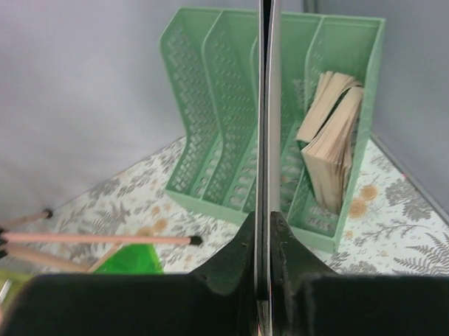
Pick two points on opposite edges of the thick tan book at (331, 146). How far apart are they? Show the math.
Physical span: about 6.0 cm
Edges: (308, 143), (350, 150)
Span in the image = sqrt((350 - 308)^2 + (150 - 143)^2) = 43 px
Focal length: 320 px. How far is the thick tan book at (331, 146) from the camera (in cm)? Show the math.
Distance from the camera = focal length * physical span / span in the image = 320 * 6.0 / 43 = 44.7 cm
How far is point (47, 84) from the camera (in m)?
0.515
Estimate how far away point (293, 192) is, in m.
0.629
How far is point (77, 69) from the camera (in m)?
0.521
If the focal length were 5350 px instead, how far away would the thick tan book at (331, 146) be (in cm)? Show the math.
Distance from the camera = focal length * physical span / span in the image = 5350 * 6.0 / 43 = 746.5 cm
